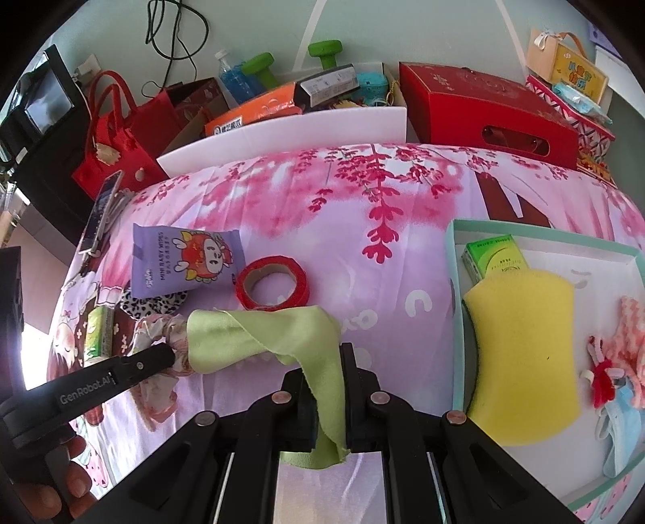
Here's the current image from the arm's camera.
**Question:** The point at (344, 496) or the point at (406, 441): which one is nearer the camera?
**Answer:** The nearer one is the point at (406, 441).

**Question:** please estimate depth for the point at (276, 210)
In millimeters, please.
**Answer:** 239 millimeters or so.

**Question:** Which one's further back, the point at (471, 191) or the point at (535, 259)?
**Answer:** The point at (471, 191) is the more distant one.

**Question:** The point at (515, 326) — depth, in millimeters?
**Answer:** Estimated at 100 millimeters.

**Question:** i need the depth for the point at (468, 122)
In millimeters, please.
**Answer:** The camera is 271 millimeters from the point at (468, 122).

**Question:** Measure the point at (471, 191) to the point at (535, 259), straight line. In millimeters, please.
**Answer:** About 95 millimeters apart.

